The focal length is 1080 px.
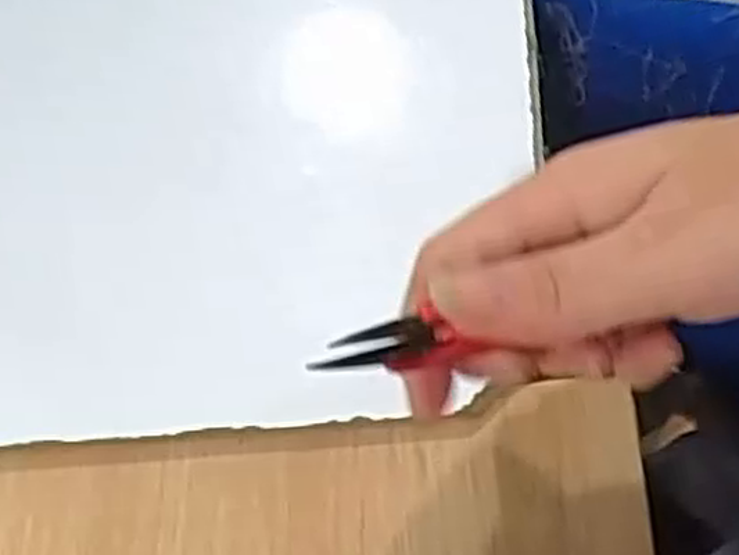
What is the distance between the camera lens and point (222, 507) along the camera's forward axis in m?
0.351

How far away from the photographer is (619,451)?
1.105 ft

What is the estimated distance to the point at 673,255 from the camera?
0.771ft

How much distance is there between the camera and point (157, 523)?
35.3cm

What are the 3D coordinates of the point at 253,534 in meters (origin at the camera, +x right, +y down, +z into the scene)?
(-0.034, 0.079, 0.346)

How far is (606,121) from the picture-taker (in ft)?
1.473

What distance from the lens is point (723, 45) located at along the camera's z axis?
0.439m

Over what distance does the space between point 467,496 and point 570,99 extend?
0.651ft

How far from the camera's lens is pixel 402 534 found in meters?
0.336

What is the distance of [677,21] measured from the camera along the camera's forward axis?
0.460 meters

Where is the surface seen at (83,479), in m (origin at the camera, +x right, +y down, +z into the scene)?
(-0.088, 0.063, 0.362)

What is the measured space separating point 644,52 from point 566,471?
20.3 cm

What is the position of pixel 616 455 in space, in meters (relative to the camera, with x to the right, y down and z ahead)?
(0.078, 0.057, 0.336)

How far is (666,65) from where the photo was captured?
44.4 centimetres

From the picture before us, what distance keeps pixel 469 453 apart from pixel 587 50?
20.8 centimetres

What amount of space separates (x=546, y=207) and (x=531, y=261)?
0.018 meters
